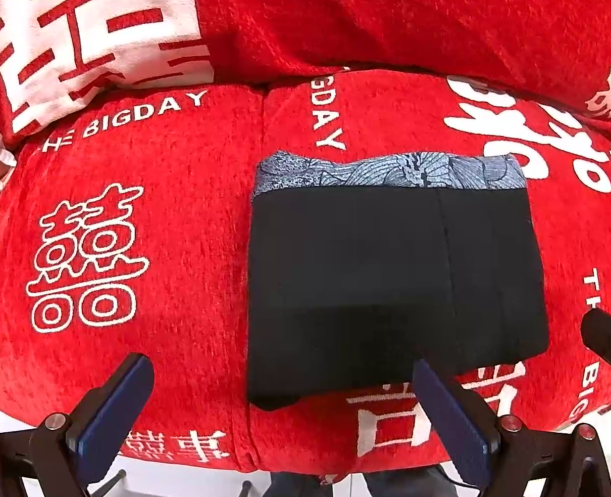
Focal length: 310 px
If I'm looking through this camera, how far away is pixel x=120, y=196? 32.0 centimeters
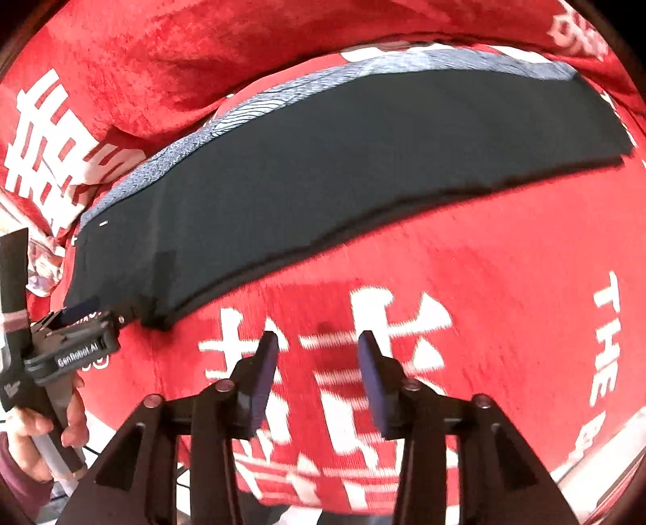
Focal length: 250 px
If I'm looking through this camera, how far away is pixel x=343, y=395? 15.0 centimeters
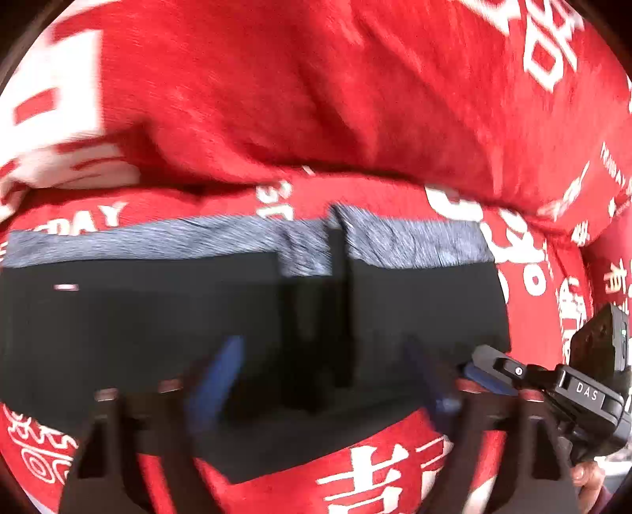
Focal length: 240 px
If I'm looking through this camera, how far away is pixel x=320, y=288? 16.7 centimeters
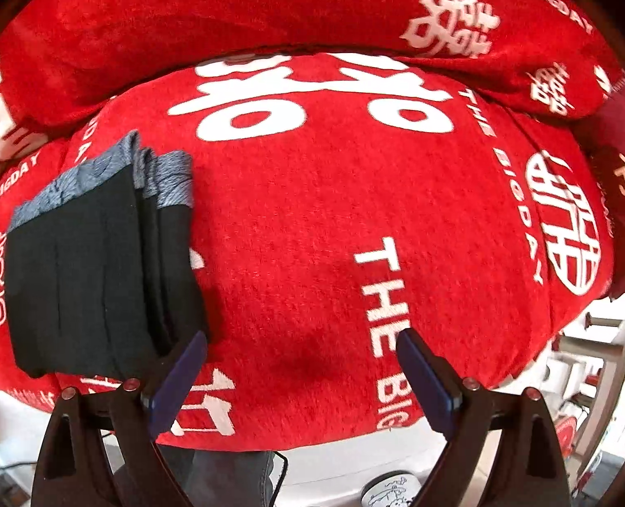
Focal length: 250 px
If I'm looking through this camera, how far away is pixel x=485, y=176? 26.1 centimeters
